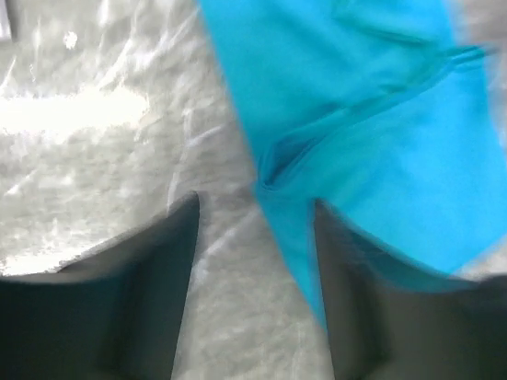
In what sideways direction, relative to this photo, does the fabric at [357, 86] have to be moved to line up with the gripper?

left

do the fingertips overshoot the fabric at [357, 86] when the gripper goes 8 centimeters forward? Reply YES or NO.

NO

